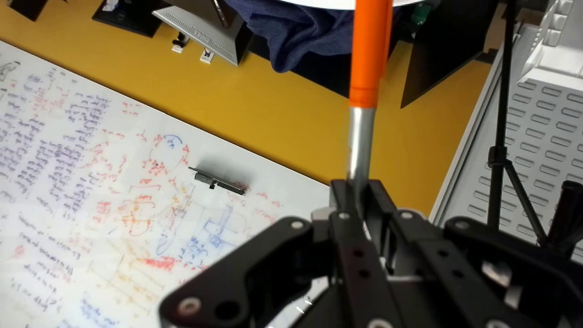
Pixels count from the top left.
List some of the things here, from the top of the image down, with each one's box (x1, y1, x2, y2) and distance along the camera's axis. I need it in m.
- dark blue cloth: [226, 0, 353, 72]; 0.687 m
- black tripod: [487, 0, 583, 257]; 0.536 m
- gray slotted metal panel: [431, 26, 583, 243]; 1.099 m
- whiteboard: [0, 42, 329, 328]; 1.874 m

